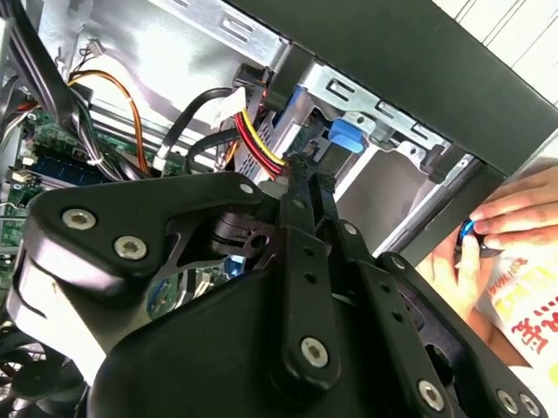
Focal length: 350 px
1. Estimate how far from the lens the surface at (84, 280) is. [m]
about 0.065 meters
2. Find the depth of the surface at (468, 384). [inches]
about 3.4 inches
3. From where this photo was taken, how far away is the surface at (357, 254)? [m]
about 0.113 meters
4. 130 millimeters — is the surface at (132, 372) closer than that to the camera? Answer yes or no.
yes
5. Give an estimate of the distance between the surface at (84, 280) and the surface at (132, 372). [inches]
about 0.9 inches
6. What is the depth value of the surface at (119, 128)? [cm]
about 29.9 centimeters
